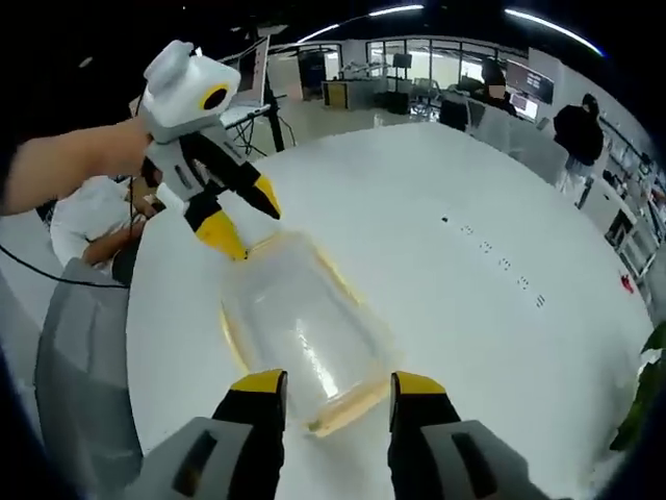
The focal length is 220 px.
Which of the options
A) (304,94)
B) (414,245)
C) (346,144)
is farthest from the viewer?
(304,94)

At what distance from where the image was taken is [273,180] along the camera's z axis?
1.523ft

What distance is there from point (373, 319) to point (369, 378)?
68 mm

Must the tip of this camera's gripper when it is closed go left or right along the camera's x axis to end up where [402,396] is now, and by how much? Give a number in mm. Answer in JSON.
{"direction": "right", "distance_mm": 19}

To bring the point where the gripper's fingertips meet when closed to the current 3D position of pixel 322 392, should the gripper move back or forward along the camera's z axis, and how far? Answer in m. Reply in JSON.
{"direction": "forward", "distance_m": 0.066}

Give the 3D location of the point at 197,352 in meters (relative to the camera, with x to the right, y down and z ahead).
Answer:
(-0.175, 0.109, 0.225)

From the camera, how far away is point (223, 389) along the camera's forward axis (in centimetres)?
19.7

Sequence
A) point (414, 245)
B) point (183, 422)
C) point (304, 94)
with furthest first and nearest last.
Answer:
1. point (304, 94)
2. point (414, 245)
3. point (183, 422)

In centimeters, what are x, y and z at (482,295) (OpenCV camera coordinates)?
(19.4, 3.7, 23.9)

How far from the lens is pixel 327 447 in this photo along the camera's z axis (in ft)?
0.513

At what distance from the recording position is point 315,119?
341.5cm

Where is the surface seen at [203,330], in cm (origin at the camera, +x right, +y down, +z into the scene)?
(-17.3, 8.4, 24.5)

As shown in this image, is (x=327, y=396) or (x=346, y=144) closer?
(x=327, y=396)

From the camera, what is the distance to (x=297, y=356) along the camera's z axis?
220 millimetres

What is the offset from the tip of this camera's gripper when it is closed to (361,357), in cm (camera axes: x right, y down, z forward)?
(1.7, 3.9, 8.6)

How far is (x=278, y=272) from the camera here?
0.294 metres

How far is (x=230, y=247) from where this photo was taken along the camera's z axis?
167mm

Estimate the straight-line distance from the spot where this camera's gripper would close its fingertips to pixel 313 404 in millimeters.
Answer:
104

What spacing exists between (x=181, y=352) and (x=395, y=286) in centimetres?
29.6

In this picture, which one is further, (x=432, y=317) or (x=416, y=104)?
(x=416, y=104)

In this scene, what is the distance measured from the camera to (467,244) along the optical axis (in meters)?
0.296

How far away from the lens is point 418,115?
3.524m

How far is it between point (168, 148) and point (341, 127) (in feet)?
11.472

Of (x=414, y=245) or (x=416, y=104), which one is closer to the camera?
(x=414, y=245)

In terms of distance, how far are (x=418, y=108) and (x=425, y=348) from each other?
5.112m

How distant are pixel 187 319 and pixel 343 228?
273mm

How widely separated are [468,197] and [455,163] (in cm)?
17.5
